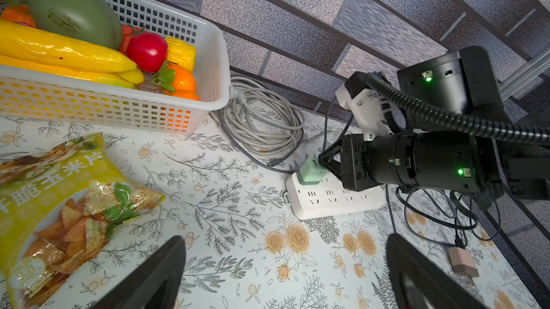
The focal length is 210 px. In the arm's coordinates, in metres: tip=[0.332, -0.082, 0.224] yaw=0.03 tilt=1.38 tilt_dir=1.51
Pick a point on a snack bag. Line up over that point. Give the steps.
Snack bag: pixel (60, 195)
Spot straight below the gripper: below the image
Gap right in the image ≈ -0.166 m
Gap up in the image ≈ 0.073 m
Image right, in the arm's axes = (cos(yaw), sin(yaw)) = (cos(0.03), sin(0.03)) = (1.000, 0.030)
Image up, in the arm's axes = (-sin(yaw), cos(yaw)) = (-0.030, 1.000)
Move = gap right · image right + gap up · image up = -0.166 · (1.000, 0.030) + 0.073 · (-0.030, 1.000) = (-0.168, 0.068) m
New position = tip + move = (0.332, -0.082) + (-0.168, 0.068) = (0.164, -0.014) m
Length of the move = √((-0.168)² + 0.068²) = 0.181 m
Lined up before moving (within 0.02 m)? 0.181 ≥ 0.02, so no
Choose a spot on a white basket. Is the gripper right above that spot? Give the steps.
White basket: pixel (48, 101)
Spot straight below the gripper: below the image
Gap right in the image ≈ -0.240 m
Gap up in the image ≈ 0.165 m
Image right, in the arm's axes = (cos(yaw), sin(yaw)) = (cos(0.03), sin(0.03)) = (1.000, 0.030)
Image up, in the arm's axes = (-sin(yaw), cos(yaw)) = (-0.030, 1.000)
Move = gap right · image right + gap up · image up = -0.240 · (1.000, 0.030) + 0.165 · (-0.030, 1.000) = (-0.245, 0.158) m
New position = tip + move = (0.332, -0.082) + (-0.245, 0.158) = (0.087, 0.076) m
Length of the move = √((-0.245)² + 0.158²) = 0.292 m
Lined up (within 0.02 m)? 0.292 ≥ 0.02, so no
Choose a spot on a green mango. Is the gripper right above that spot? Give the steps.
Green mango: pixel (69, 11)
Spot straight below the gripper: below the image
Gap right in the image ≈ -0.272 m
Gap up in the image ≈ 0.256 m
Image right, in the arm's axes = (cos(yaw), sin(yaw)) = (cos(0.03), sin(0.03)) = (1.000, 0.030)
Image up, in the arm's axes = (-sin(yaw), cos(yaw)) = (-0.030, 1.000)
Move = gap right · image right + gap up · image up = -0.272 · (1.000, 0.030) + 0.256 · (-0.030, 1.000) = (-0.280, 0.248) m
New position = tip + move = (0.332, -0.082) + (-0.280, 0.248) = (0.052, 0.166) m
Length of the move = √((-0.280)² + 0.248²) = 0.374 m
Lined up (within 0.02 m)? 0.374 ≥ 0.02, so no
